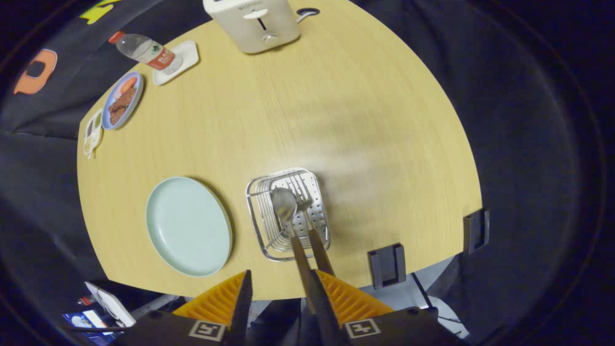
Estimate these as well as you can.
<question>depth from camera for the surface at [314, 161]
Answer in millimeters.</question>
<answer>Estimated at 291 mm.</answer>
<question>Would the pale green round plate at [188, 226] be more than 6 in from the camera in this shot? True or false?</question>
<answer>true</answer>
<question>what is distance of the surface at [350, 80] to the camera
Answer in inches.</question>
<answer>The depth is 11.9 in.</answer>
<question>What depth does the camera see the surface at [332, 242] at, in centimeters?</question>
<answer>It's 27.4 cm away.</answer>
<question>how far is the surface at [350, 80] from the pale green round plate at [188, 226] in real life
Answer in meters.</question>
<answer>Somewhere around 0.410 m.</answer>
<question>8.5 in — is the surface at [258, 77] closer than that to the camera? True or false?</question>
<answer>false</answer>
